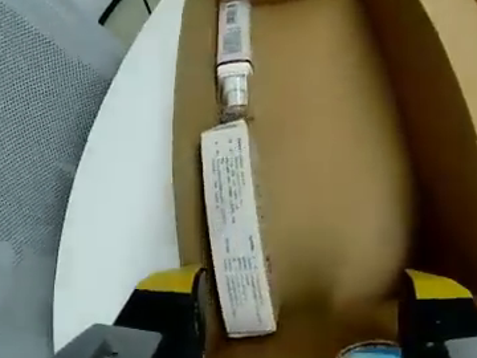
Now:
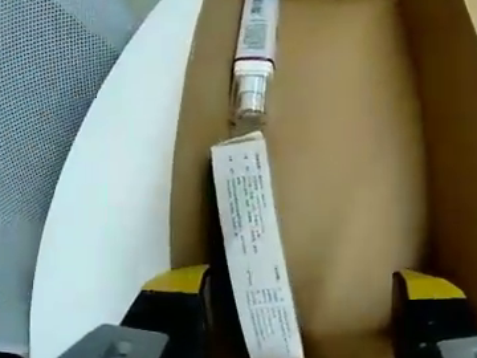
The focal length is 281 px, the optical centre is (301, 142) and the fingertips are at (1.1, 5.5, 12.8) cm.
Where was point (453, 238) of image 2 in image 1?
[442, 202]
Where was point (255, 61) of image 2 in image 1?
[235, 64]
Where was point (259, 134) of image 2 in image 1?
[241, 122]
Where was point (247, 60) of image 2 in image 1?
[228, 64]
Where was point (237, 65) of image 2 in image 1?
[220, 69]
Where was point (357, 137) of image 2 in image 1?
[335, 120]
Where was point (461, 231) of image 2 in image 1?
[444, 192]
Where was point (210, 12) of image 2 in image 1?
[189, 28]
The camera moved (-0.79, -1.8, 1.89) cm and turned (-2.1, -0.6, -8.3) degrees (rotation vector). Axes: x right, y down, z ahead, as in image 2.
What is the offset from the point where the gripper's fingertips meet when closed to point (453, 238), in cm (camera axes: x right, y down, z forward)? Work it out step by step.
Same point in image 1: (442, 202)
Lens distortion: too large to triangulate
Depth ~ 15.0 cm
Right of the camera ~ 9.5 cm
Down from the camera ~ 6.0 cm
Offset = (right, down, depth) - fingertips = (9.5, 6.0, 15.0) - (1.1, 5.5, 12.8) = (8.4, 0.5, 2.2) cm
Would the fingertips close on that exact spot? no
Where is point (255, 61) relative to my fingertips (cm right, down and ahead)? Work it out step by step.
Same point in image 1: (235, 64)
Lens distortion: too large to triangulate
Depth ~ 18.4 cm
Right of the camera ~ -3.2 cm
Down from the camera ~ -5.5 cm
Offset = (right, down, depth) - fingertips = (-3.2, -5.5, 18.4) - (1.1, 5.5, 12.8) = (-4.3, -11.0, 5.6) cm
Would the fingertips close on that exact spot? no
